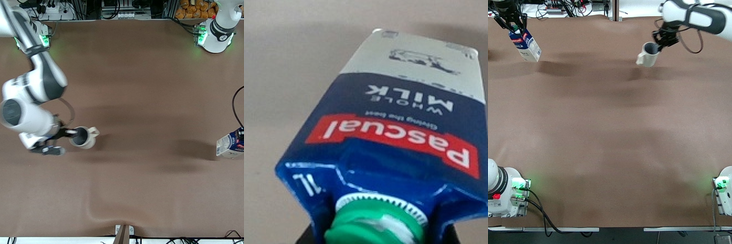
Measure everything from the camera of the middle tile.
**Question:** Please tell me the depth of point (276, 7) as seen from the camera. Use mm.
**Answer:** 397 millimetres

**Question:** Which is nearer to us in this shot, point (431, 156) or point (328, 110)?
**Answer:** point (431, 156)

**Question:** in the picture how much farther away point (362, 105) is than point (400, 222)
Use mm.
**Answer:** 36 millimetres

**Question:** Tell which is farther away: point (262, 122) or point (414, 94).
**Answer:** point (262, 122)

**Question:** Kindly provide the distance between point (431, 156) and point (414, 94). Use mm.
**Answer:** 43 millimetres

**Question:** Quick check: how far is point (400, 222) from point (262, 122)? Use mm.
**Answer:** 337 millimetres

